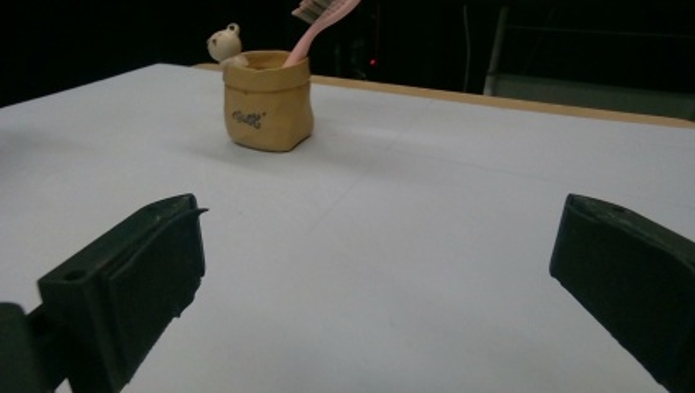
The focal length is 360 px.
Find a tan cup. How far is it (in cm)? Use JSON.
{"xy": [269, 115], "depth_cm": 30.9}
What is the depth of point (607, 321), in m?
0.076
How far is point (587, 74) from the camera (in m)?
1.424
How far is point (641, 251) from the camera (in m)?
0.067
